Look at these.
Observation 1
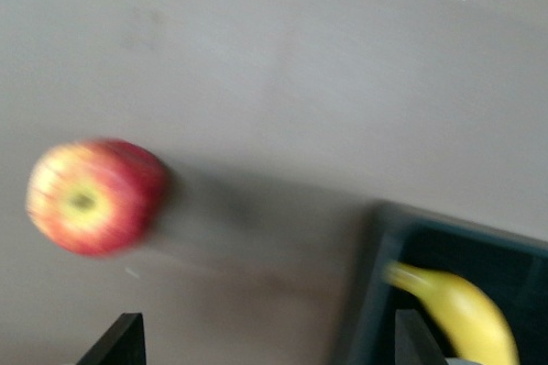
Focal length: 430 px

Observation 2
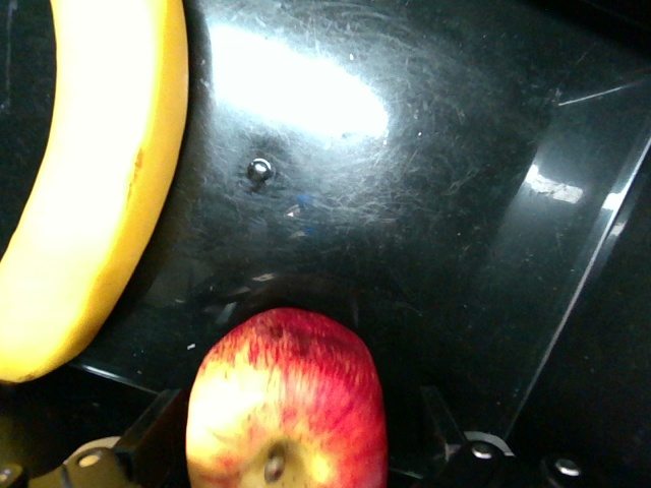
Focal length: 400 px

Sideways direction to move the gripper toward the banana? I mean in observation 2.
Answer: left
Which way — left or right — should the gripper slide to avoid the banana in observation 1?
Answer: left
